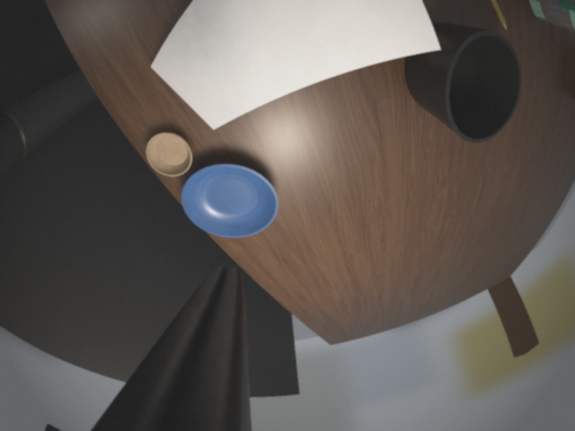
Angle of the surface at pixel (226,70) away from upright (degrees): 55
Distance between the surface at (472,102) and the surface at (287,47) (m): 0.243
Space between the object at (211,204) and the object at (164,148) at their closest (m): 0.010
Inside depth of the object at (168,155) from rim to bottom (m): 0.011
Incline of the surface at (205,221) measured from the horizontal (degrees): 46
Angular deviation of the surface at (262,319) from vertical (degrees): 0
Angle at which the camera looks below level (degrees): 45
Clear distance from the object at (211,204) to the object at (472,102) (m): 0.192
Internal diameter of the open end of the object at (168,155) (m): 0.054
